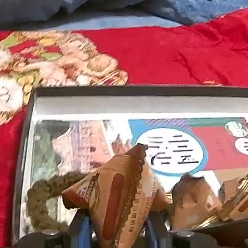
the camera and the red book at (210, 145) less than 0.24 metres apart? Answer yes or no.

no

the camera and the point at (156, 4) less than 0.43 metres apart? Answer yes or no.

no

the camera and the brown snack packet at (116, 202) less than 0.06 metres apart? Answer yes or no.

no

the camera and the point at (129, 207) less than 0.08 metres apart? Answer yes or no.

no

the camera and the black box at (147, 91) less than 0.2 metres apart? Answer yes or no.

no

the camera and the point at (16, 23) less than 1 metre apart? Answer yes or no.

yes

